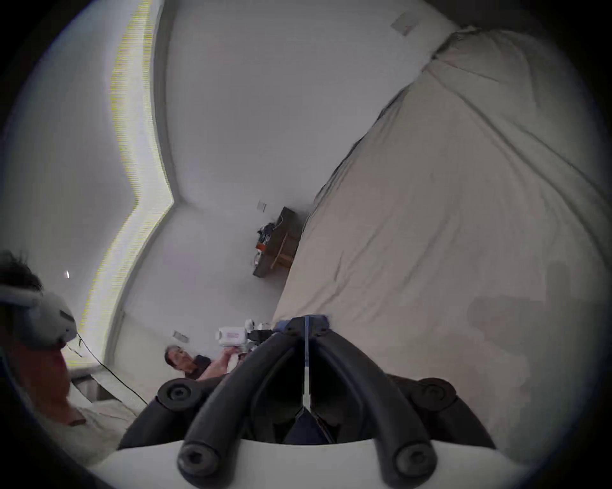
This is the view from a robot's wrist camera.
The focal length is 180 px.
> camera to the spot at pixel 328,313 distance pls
~1.9 feet.
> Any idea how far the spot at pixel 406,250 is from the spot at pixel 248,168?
~5.6 feet.
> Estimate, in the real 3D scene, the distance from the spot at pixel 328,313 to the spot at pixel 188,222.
~8.8 feet.
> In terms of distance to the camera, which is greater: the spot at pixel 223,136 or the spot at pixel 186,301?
The spot at pixel 186,301.
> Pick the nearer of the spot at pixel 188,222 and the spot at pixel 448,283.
The spot at pixel 448,283.
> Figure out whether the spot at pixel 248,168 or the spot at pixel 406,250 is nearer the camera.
The spot at pixel 406,250.
